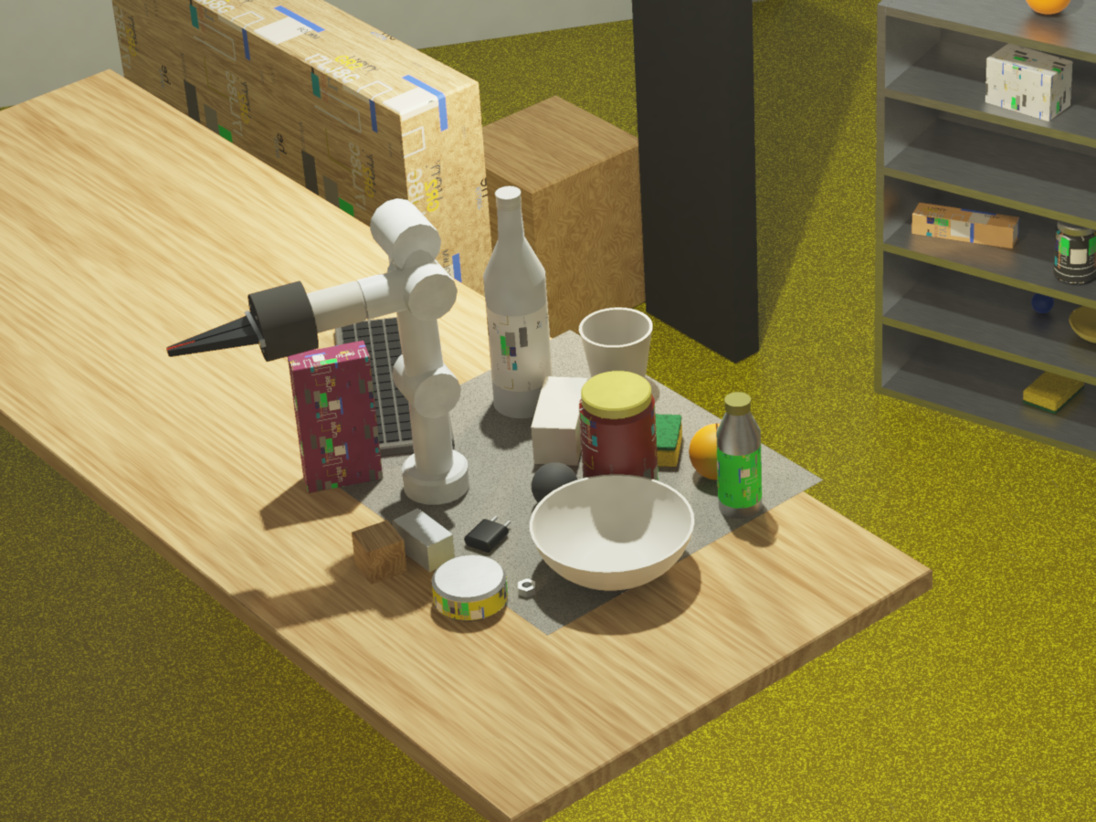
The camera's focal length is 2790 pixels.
What's the grasp width for the can? I need it in m.
0.08 metres

Looking at this photo, what's the depth of the plug? I need it in m.
3.25 metres

The cup is how far from the camera? I need it in m.
3.53 metres

